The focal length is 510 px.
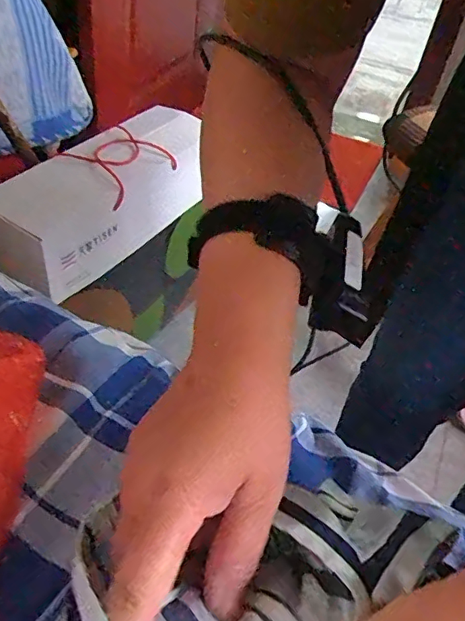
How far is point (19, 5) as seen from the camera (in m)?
0.921

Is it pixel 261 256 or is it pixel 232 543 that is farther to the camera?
pixel 261 256

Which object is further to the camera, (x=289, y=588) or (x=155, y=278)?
(x=155, y=278)

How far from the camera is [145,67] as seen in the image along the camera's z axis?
145.5 centimetres

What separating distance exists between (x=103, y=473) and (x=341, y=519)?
15.7 cm

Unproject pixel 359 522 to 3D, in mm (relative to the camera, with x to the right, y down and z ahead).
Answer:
(66, 110, 283)

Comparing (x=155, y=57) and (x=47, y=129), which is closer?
(x=47, y=129)

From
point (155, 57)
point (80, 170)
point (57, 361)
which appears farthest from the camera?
point (155, 57)

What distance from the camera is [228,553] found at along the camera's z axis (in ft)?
0.768

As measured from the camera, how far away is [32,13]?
95.8 cm

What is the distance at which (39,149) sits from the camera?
111.3 cm

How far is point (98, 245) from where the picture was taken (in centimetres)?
80.0

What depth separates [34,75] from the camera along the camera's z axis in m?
1.017

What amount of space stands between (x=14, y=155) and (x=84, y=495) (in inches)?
36.60

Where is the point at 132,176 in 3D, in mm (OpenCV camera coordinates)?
(-164, -219, 817)

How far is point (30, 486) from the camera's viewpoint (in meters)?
0.327

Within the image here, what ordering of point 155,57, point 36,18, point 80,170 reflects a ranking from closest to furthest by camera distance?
point 80,170 → point 36,18 → point 155,57

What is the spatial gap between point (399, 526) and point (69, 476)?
203 mm

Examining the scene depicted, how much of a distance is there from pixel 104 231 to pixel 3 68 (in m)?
0.439

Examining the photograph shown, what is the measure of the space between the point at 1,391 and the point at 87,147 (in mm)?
628

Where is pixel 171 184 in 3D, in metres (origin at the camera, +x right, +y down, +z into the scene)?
(-0.110, -0.227, 0.901)

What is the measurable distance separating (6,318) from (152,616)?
281mm

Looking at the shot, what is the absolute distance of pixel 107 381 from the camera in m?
0.386
